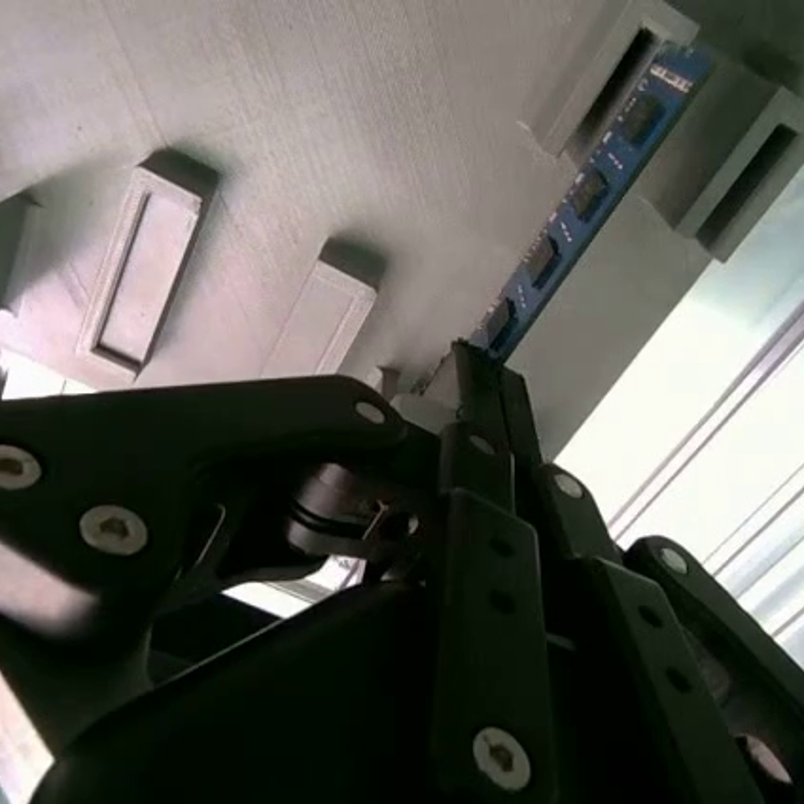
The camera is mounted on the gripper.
The longest measurement of the grey holder block @ column 171, row 190 is around 2 in.
